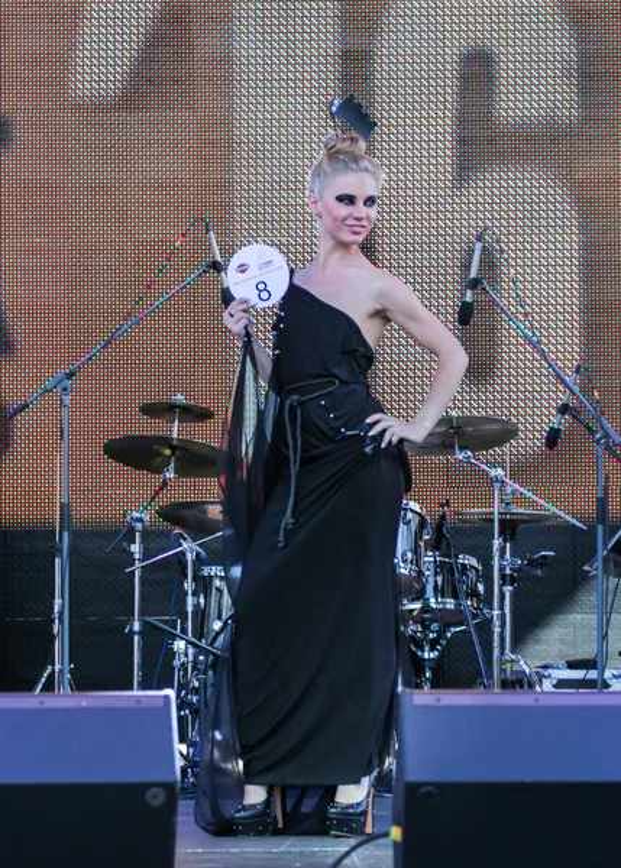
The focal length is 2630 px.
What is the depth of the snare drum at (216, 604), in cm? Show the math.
Opposite edges: (205, 565), (209, 644)
Physical size parallel to the image plane ≈ 33.7 cm
Size in the image = √((209 - 205)² + (644 - 565)²) = 79 px
Distance from the camera = focal length × physical size / size in the image = 2630 × 33.7 / 79 = 1121.9 cm
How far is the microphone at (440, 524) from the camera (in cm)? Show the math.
Opposite edges: (442, 501), (440, 551)
Physical size parallel to the image plane ≈ 24.4 cm
Size in the image = √((442 - 440)² + (551 - 501)²) = 50 px
Distance from the camera = focal length × physical size / size in the image = 2630 × 24.4 / 50 = 1283.4 cm
